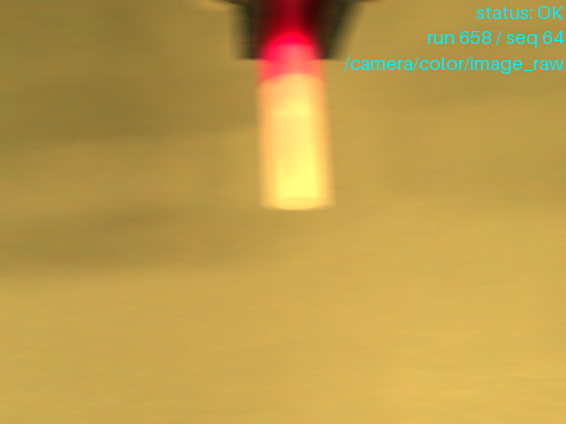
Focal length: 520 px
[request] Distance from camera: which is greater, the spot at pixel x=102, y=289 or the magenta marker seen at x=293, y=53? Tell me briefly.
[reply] The spot at pixel x=102, y=289.
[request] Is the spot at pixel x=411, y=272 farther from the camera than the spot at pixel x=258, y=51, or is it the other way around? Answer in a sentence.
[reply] The spot at pixel x=411, y=272 is further.
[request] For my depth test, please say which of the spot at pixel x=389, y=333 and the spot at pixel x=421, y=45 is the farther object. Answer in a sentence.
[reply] The spot at pixel x=421, y=45 is the farther one.
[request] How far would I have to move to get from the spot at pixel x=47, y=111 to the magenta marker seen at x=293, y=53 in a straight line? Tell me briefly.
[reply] Looks like 19.3 cm.
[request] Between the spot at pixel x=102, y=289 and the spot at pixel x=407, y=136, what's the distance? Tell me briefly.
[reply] approx 18.2 cm
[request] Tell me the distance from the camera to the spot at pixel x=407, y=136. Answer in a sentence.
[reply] That's 28.6 cm.
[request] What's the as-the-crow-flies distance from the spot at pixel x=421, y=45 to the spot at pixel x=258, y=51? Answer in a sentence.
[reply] It's about 18.1 cm.
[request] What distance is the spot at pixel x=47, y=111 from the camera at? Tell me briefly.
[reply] About 28.0 cm from the camera.
